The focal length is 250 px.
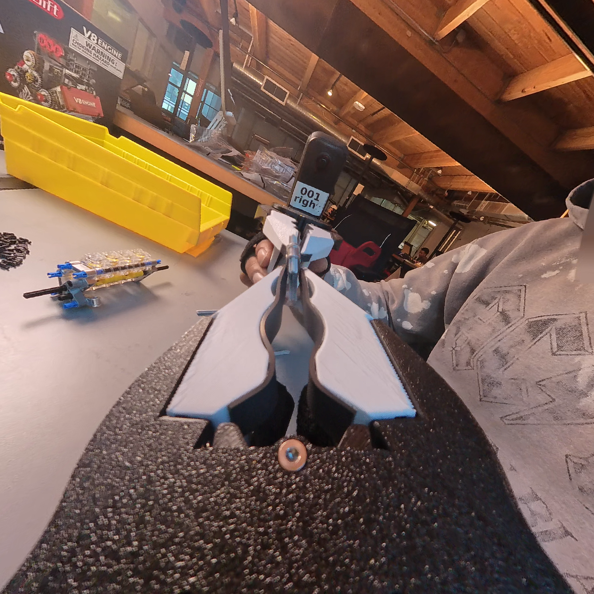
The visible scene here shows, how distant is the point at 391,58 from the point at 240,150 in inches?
148.20

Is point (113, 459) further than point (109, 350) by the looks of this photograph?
No

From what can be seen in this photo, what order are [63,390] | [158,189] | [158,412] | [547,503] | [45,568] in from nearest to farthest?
[45,568] → [158,412] → [63,390] → [547,503] → [158,189]

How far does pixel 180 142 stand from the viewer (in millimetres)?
674

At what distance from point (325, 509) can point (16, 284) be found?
1.003 ft

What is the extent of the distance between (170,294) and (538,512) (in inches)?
15.72

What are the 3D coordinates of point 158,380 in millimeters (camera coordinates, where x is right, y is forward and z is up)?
(-40, 72, -24)

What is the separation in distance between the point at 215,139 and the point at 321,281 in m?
0.753

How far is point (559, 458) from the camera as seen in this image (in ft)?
0.634

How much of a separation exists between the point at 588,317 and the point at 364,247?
947 millimetres

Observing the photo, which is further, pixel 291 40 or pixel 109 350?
pixel 291 40

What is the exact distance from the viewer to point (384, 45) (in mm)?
3092

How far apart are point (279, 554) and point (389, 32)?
4.432 meters

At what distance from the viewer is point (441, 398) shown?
0.068 m

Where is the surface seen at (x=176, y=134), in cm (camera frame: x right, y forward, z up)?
(-44.8, 92.5, 60.3)

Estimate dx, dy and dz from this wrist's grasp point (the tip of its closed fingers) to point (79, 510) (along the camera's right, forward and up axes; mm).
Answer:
(-41, -106, -55)

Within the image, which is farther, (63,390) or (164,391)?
(63,390)

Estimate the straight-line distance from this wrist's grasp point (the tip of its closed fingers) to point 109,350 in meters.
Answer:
0.175

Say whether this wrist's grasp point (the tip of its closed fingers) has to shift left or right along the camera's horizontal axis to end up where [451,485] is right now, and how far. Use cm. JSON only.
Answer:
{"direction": "right", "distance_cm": 3.1}

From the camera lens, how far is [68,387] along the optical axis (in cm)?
16.8

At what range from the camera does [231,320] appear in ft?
0.312

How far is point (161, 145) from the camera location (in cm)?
59.3

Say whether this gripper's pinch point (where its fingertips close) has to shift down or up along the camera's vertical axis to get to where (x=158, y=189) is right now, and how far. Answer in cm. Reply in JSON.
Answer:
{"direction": "up", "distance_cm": 14.5}

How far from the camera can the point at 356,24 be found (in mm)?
3009

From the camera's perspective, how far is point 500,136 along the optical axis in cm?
353.2

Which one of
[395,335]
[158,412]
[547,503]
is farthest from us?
[547,503]

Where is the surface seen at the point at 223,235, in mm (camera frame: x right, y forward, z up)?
(-186, 635, 156)
